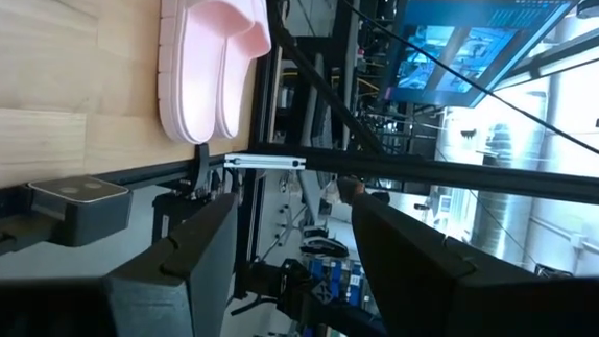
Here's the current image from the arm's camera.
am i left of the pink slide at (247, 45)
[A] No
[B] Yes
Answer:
[A] No
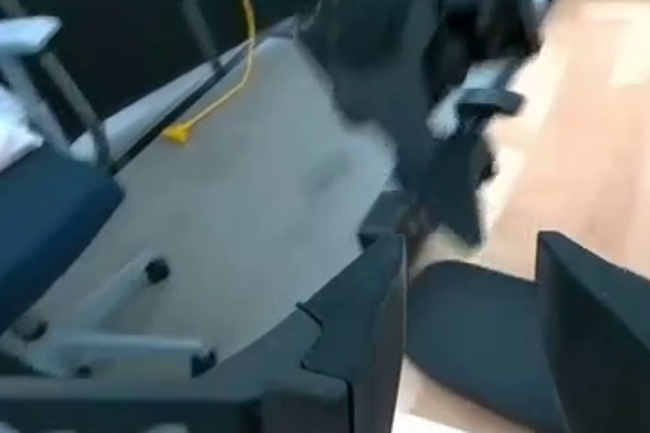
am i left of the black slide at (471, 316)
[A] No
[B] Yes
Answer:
[B] Yes
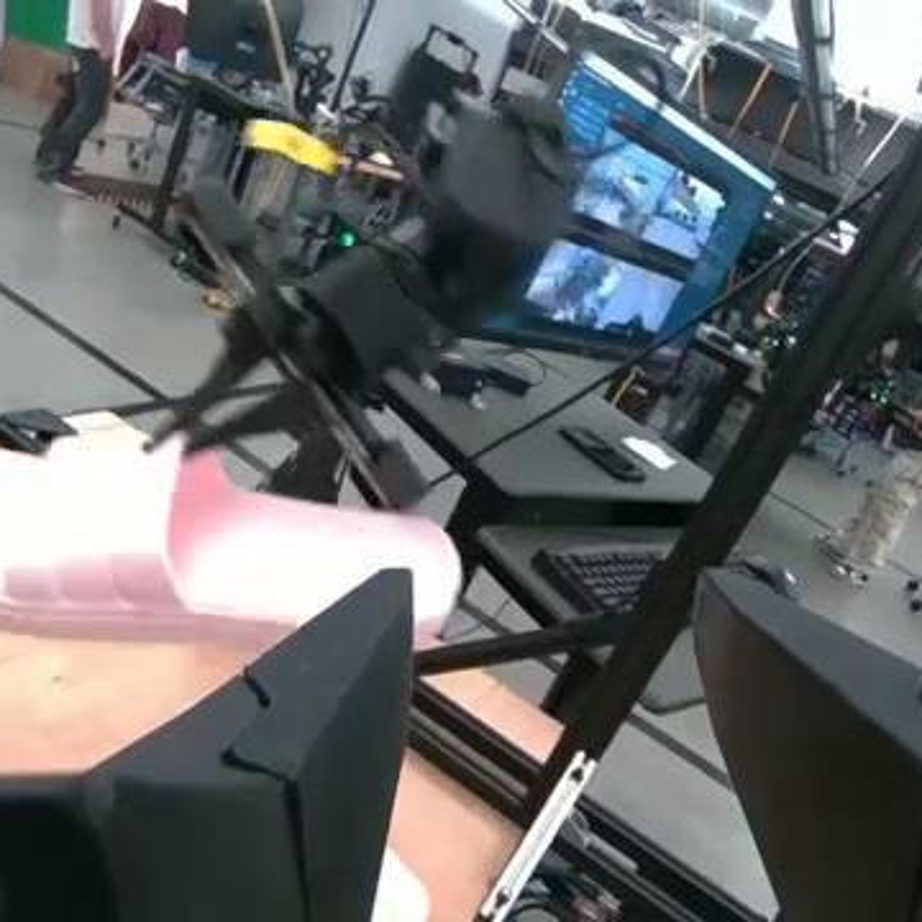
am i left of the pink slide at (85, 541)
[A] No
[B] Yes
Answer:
[A] No
